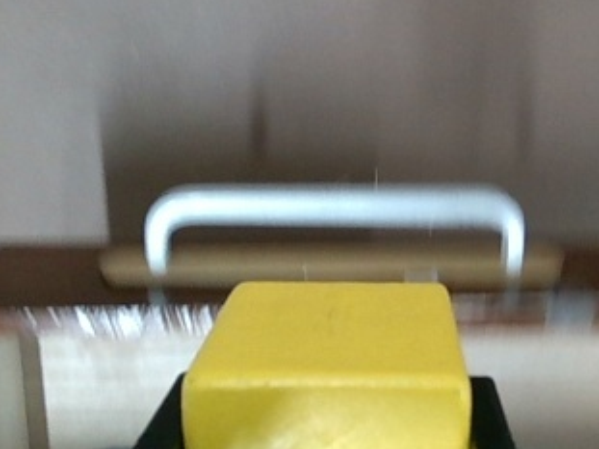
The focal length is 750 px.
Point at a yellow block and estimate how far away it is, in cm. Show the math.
Position in the image: (326, 436)
Edge pixels: (185, 443), (472, 443)
Span in pixels = 472 - 185 = 287 px
Actual span ≈ 5.1 cm
Depth = focal length · actual span / span in pixels = 750 · 5.1 / 287 = 13.3 cm
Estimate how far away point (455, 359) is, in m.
0.140
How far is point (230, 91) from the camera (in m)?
0.459
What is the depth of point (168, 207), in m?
0.320
